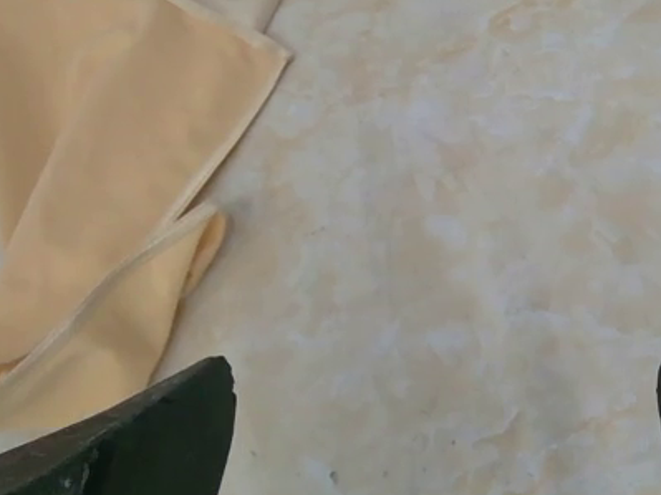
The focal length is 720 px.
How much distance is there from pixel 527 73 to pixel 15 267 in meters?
0.293

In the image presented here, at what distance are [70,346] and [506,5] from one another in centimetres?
29.0

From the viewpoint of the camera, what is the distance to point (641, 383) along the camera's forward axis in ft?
0.993

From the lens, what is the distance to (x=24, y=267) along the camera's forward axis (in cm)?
41.6

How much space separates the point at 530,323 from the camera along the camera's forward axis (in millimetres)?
332

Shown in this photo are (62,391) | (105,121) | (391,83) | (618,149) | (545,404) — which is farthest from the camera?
(105,121)

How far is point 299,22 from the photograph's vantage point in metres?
0.450

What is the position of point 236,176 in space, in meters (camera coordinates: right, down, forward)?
(-0.051, -0.040, 0.428)

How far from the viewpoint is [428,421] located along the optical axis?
0.336 m

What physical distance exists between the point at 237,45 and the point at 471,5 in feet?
0.473

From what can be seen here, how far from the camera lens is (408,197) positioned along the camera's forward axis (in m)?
0.381

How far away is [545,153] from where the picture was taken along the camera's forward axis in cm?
35.9

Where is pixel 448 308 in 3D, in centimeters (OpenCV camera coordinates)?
(5.9, 3.0, 35.1)

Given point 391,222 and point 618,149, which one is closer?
point 618,149

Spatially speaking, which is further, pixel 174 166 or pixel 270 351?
pixel 174 166

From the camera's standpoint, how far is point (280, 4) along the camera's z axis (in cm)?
46.0

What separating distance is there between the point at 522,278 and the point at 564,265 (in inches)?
0.83

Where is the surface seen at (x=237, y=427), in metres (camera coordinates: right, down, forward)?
(-0.045, 0.091, 0.373)

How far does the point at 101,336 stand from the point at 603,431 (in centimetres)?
24.6

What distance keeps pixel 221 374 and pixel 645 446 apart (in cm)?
22.6

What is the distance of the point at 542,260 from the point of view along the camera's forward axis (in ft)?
1.116

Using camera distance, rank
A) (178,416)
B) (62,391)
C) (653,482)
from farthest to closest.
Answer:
(62,391) → (653,482) → (178,416)

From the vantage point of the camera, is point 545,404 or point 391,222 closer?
point 545,404
